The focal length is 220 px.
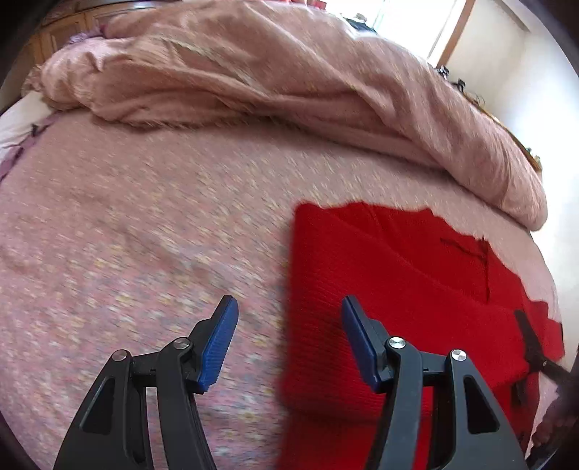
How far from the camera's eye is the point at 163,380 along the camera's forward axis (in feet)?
0.17

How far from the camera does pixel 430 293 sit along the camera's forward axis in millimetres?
160

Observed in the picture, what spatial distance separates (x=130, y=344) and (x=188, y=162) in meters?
0.18

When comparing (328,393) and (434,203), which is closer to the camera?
(328,393)

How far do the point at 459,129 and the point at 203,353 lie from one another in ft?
1.35

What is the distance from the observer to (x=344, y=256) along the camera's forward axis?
15.7 centimetres

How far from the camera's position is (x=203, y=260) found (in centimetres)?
15.6

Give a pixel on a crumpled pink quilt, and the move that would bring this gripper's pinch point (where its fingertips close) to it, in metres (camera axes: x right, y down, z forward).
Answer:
(253, 72), offset (-0.045, -0.248, 0.086)

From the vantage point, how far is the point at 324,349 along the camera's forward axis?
0.12 meters

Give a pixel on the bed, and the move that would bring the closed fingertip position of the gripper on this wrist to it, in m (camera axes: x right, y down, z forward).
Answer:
[144, 224], offset (-0.122, -0.050, 0.028)

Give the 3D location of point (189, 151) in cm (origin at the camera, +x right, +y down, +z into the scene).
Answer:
(-11.5, -10.5, 22.1)

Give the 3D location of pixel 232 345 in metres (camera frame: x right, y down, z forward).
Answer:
(-0.037, 0.066, 0.129)

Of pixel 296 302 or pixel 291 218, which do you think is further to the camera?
pixel 291 218

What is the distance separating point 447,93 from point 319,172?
0.26 m

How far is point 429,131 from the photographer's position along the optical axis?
25.0cm

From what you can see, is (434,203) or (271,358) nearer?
(271,358)

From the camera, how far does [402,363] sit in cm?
6.3

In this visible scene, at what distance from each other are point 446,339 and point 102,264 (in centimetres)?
28.7

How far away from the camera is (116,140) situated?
0.21m
